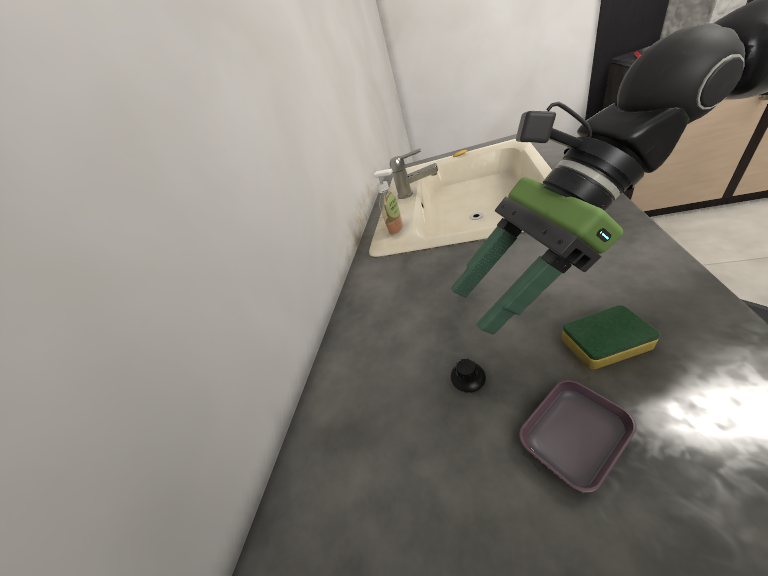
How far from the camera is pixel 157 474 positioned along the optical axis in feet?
0.928

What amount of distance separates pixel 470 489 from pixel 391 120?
1718 mm

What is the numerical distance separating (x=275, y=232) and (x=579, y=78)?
214.1 cm

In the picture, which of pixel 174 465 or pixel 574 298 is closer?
pixel 174 465

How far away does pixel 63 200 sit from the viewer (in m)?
0.242

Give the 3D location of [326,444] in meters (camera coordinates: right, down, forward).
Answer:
(-0.088, 0.241, 0.426)

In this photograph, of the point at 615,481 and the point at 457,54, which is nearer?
the point at 615,481

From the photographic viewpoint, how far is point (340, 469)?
39.3 cm

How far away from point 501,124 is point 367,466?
218.4 cm

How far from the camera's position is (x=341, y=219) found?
776 mm

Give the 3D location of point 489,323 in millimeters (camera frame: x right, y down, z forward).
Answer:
(115, 39, 303)

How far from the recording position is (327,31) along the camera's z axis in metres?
0.850

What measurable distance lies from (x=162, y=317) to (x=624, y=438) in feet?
1.746

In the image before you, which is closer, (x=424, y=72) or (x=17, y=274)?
(x=17, y=274)

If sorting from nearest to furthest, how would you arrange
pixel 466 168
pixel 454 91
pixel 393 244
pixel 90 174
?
1. pixel 90 174
2. pixel 393 244
3. pixel 466 168
4. pixel 454 91

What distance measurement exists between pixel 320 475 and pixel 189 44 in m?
0.629

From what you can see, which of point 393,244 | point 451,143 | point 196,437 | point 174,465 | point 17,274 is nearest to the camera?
point 17,274

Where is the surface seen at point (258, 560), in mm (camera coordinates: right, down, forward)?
(-156, 338, 344)

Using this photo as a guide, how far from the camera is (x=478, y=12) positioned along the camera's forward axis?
1543mm

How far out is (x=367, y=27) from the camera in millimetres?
1319

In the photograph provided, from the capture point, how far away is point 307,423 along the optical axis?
18.20 inches

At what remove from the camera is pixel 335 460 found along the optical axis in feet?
1.326

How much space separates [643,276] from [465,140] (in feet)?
6.017
